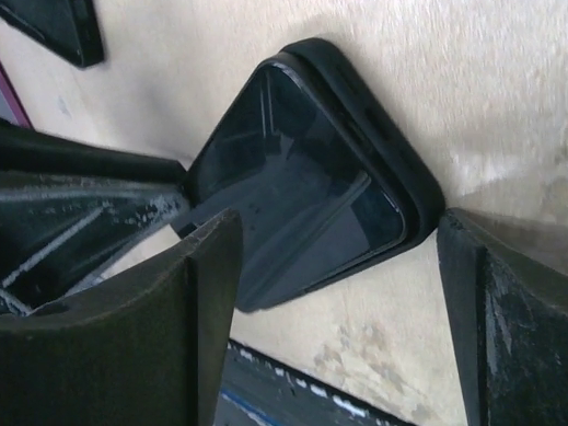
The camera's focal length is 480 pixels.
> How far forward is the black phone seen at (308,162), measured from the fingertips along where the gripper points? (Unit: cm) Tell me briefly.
Around 2.2 cm to go.
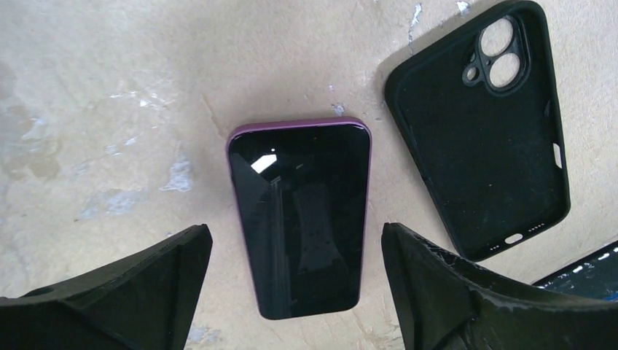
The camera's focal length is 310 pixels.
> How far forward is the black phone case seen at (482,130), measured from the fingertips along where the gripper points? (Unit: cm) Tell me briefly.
Around 5.0 cm to go.
